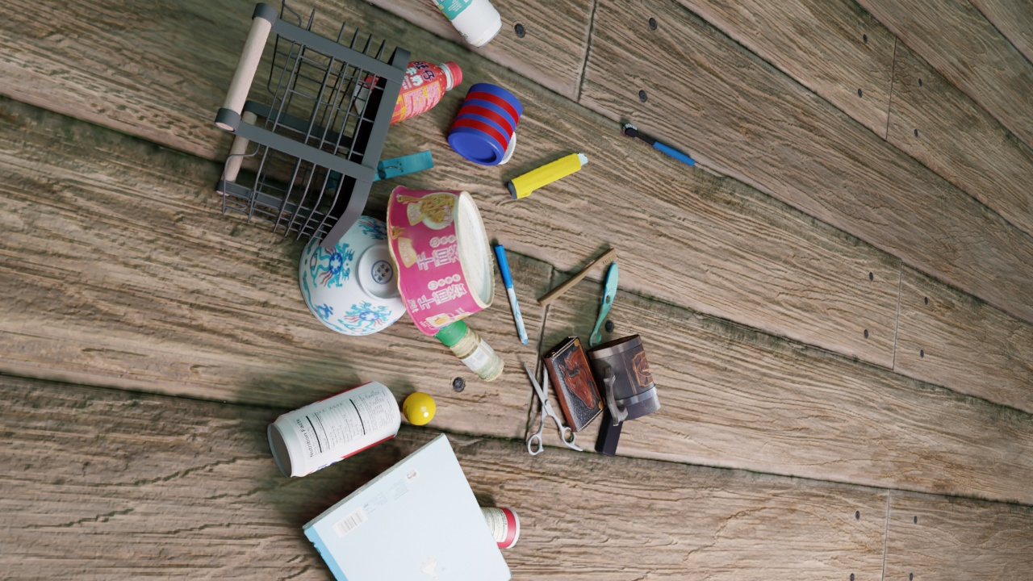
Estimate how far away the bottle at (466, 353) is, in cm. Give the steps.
Opposite edges: (446, 326), (498, 377)
Actual span ≈ 9.4 cm
Span in the image = √((498 − 446)² + (377 − 326)²) = 73 px
Focal length ≈ 740 px
Depth = focal length × actual span / span in the image = 740 × 9.4 / 73 = 95.3 cm
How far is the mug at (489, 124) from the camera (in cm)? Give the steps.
Opposite edges: (505, 89), (471, 161)
Actual span ≈ 10.5 cm
Span in the image = √((505 − 471)² + (161 − 89)²) = 80 px
Depth = focal length × actual span / span in the image = 740 × 10.5 / 80 = 97.1 cm
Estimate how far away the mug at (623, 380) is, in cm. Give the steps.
Opposite edges: (611, 340), (637, 418)
Actual span ≈ 11.8 cm
Span in the image = √((637 − 611)² + (418 − 340)²) = 82 px
Depth = focal length × actual span / span in the image = 740 × 11.8 / 82 = 106.5 cm
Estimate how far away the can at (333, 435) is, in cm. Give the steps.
Opposite edges: (271, 454), (396, 400)
Actual span ≈ 15.1 cm
Span in the image = √((396 − 271)² + (454 − 400)²) = 136 px
Depth = focal length × actual span / span in the image = 740 × 15.1 / 136 = 82.2 cm
